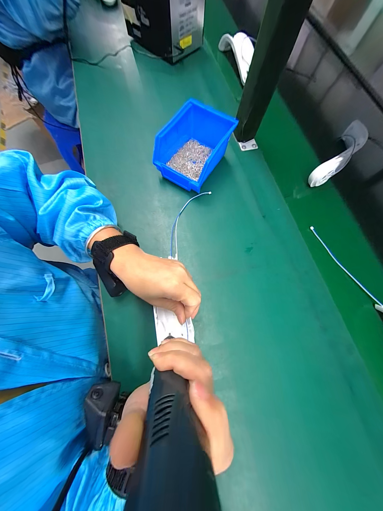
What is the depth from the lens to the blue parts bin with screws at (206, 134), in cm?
32.9
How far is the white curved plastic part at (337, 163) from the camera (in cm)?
36.8
